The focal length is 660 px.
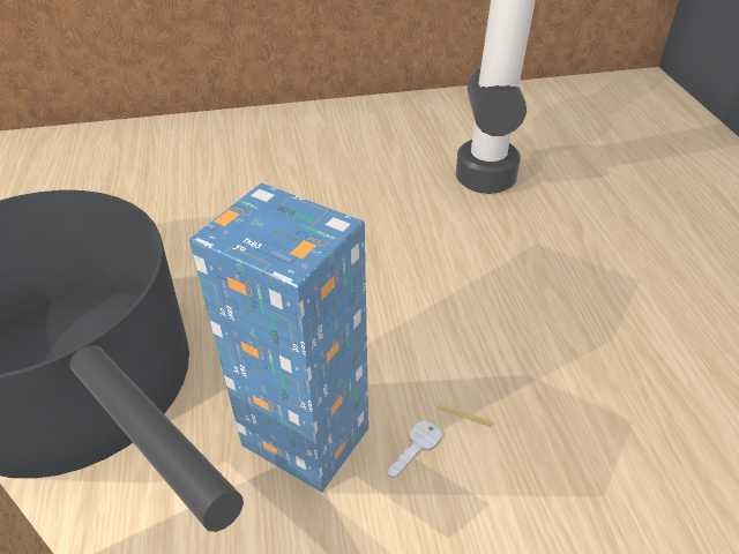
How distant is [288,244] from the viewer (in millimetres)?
352

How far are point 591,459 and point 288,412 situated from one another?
22.9 cm

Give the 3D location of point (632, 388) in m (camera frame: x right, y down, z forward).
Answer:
(0.212, 0.090, 0.529)

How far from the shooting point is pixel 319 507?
0.457 meters

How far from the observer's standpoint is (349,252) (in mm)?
364

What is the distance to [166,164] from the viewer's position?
77.7 centimetres

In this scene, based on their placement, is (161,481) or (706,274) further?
(706,274)

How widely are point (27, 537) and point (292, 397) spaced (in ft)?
0.522

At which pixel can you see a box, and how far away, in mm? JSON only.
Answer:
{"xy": [290, 327], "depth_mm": 354}

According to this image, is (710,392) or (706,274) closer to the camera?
(710,392)

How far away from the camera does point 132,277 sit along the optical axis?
592 millimetres

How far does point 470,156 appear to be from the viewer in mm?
719

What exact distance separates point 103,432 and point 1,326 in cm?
18.9

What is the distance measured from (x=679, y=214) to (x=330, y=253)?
497mm

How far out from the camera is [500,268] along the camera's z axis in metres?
0.636

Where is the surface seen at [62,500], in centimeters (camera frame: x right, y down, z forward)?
(-21.6, 15.8, 46.3)

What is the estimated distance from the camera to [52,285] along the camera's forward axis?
596mm

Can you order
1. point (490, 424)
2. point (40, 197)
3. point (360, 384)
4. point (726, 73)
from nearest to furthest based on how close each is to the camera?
point (360, 384) → point (490, 424) → point (40, 197) → point (726, 73)

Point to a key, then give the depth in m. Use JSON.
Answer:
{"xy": [419, 443], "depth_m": 0.489}
